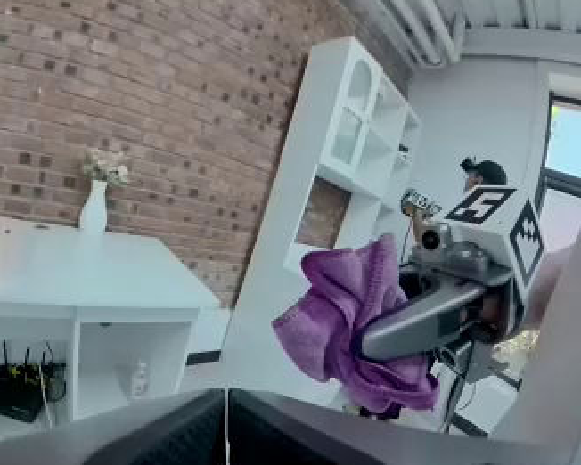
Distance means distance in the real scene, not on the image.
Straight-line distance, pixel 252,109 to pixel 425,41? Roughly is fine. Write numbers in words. one hundred fifty-nine centimetres
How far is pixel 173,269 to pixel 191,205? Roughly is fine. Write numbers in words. fifty-one centimetres
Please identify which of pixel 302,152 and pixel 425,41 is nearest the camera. pixel 302,152
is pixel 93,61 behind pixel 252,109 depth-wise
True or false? false
